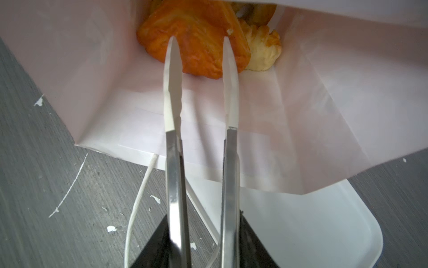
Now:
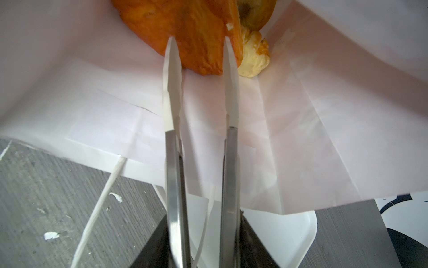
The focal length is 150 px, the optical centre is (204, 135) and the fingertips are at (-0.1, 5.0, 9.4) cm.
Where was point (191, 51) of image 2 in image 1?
[201, 61]
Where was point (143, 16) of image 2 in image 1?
[160, 45]
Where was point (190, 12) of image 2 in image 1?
[193, 32]
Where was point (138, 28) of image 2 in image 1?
[158, 55]
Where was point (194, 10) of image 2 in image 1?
[195, 30]
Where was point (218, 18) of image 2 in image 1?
[219, 28]
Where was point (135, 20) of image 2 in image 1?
[155, 50]
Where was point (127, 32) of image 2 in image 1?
[151, 60]
